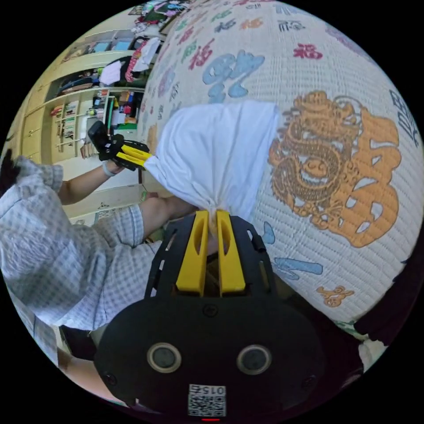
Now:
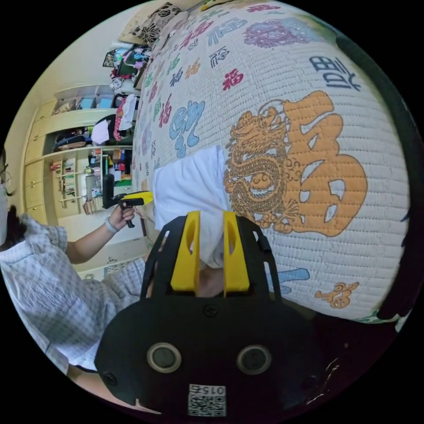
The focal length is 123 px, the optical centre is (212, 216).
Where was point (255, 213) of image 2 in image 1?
[297, 198]
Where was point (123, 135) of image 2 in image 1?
[135, 77]
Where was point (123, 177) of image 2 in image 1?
[126, 120]
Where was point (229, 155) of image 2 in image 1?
[286, 124]
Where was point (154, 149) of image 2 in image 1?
[176, 92]
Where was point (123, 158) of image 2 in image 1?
[131, 100]
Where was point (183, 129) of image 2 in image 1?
[226, 76]
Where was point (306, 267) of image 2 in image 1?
[323, 264]
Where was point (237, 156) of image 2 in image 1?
[296, 129]
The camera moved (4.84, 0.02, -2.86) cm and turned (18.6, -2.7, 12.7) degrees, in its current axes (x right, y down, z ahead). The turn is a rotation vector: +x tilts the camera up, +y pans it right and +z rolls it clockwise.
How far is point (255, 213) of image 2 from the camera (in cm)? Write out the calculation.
Match in image 1: (297, 198)
Lens distortion: too large to triangulate
Estimated depth: about 15.3 cm
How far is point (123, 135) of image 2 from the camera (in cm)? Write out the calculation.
Match in image 1: (135, 77)
Lens distortion: too large to triangulate
Estimated depth: about 112.2 cm
